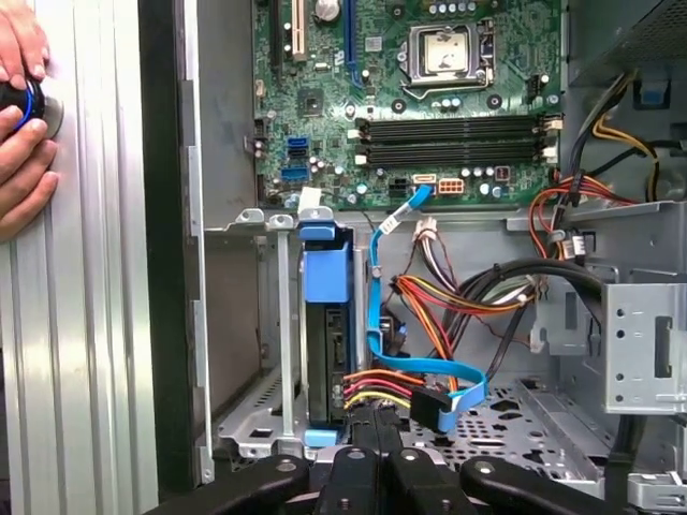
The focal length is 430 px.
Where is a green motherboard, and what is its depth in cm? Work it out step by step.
Location: (384, 97)
Endpoints: (254, 104), (559, 104)
Span in pixels = 559 - 254 = 305 px
True span: about 24.7 cm
Distance = focal length * true span / span in pixels = 430 * 24.7 / 305 = 34.8 cm
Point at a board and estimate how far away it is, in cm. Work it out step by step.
Location: (306, 99)
Endpoints: (254, 104), (559, 104)
Span in pixels = 559 - 254 = 305 px
True span: about 24.7 cm
Distance = focal length * true span / span in pixels = 430 * 24.7 / 305 = 34.8 cm
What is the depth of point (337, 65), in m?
0.351
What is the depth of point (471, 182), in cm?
34.2
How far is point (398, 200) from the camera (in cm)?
35.1
